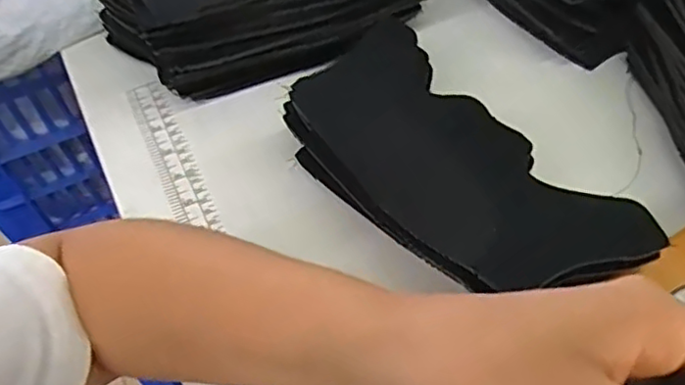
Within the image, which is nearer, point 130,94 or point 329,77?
point 329,77

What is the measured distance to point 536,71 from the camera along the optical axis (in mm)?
518

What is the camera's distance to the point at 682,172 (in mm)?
444

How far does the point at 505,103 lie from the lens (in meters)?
0.49

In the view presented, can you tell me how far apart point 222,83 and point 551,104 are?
25.5 cm

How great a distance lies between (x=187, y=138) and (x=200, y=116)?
23mm

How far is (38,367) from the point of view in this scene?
278mm

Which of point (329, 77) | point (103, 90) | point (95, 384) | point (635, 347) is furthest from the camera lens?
point (103, 90)

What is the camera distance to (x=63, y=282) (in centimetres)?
30.4

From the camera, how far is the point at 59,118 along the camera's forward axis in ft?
2.18

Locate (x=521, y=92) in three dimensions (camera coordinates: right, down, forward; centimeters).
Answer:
(14.5, -8.0, 50.1)

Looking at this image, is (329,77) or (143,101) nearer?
(329,77)

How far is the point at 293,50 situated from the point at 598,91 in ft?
0.80

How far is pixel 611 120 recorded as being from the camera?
47.8 centimetres

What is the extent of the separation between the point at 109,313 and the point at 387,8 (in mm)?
319

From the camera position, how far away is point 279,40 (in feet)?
1.58

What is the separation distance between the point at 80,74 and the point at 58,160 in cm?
17.1

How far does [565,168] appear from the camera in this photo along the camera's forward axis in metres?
0.46

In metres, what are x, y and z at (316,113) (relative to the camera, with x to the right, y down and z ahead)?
(-0.014, -0.050, 0.422)

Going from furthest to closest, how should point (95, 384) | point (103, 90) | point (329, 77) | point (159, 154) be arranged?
point (103, 90), point (159, 154), point (329, 77), point (95, 384)

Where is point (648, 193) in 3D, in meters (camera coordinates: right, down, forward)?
(0.222, 0.001, 0.438)

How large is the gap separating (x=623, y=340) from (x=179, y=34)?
37.3 cm
